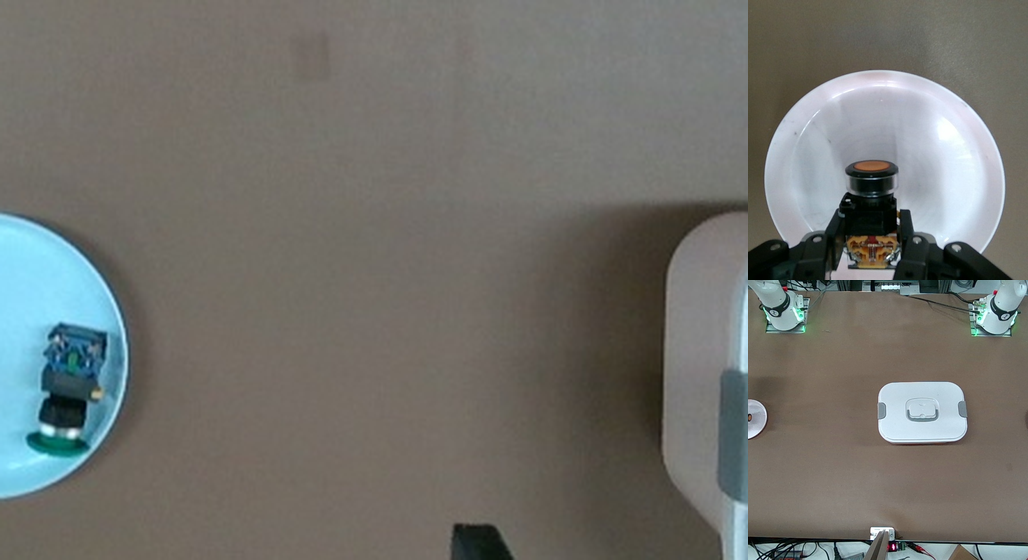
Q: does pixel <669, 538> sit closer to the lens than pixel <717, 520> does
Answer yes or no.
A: no
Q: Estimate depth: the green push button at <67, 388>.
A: It's about 530 mm away.
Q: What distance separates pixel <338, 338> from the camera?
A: 583 mm from the camera.
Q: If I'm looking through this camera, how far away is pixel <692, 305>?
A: Somewhere near 535 mm.
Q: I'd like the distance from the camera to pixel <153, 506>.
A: Around 585 mm.
